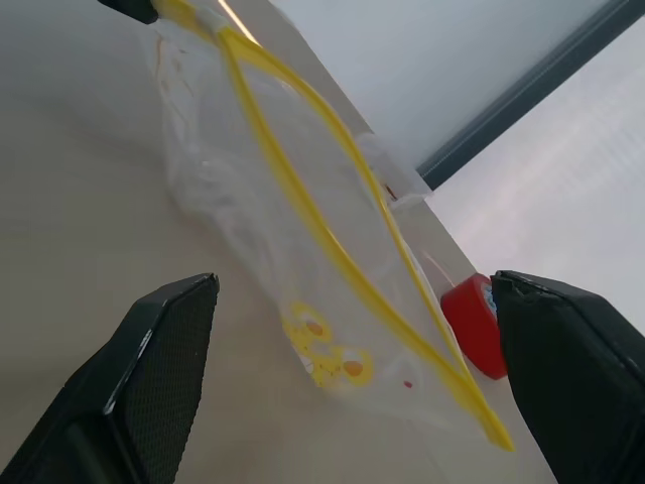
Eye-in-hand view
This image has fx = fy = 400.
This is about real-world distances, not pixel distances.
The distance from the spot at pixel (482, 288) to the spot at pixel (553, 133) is 53.3 centimetres.
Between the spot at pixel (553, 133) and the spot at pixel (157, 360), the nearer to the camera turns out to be the spot at pixel (157, 360).
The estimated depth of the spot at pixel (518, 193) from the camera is 80.4 centimetres.
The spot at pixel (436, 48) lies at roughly 87.9 centimetres from the camera.
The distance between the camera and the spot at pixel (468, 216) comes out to 85.9 centimetres.
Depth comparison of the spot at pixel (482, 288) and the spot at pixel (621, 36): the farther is the spot at pixel (621, 36).
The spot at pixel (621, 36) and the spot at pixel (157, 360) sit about 99.3 centimetres from each other.
